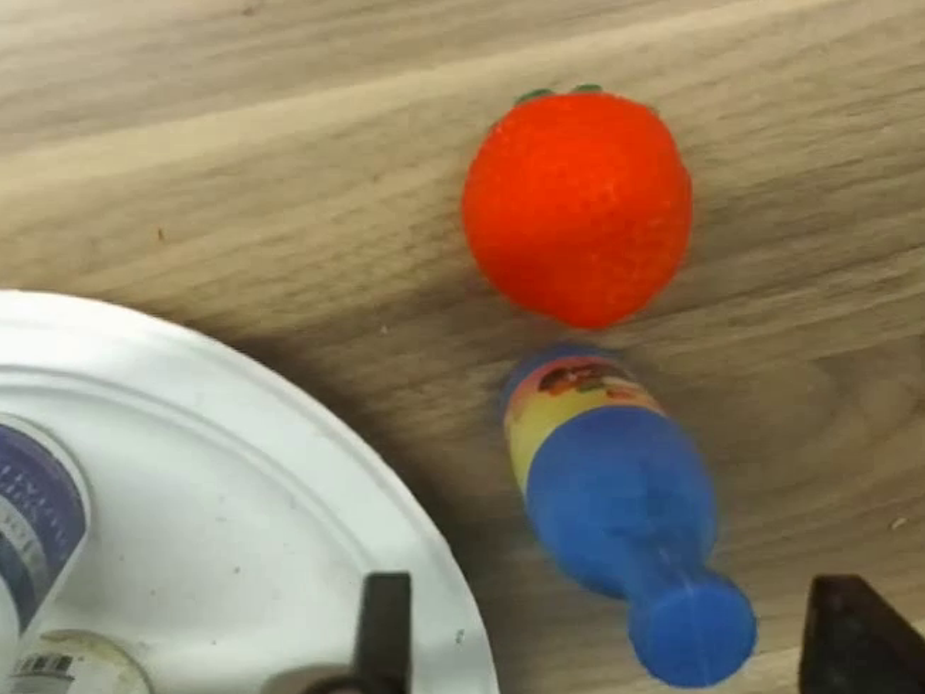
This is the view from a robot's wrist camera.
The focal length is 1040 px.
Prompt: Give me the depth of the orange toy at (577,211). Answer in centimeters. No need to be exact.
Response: About 19 cm.

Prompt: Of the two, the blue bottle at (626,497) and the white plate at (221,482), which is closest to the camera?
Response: The blue bottle.

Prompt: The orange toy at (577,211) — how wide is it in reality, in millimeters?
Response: About 44 mm.

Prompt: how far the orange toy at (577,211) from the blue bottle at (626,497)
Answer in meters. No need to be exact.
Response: About 0.05 m.

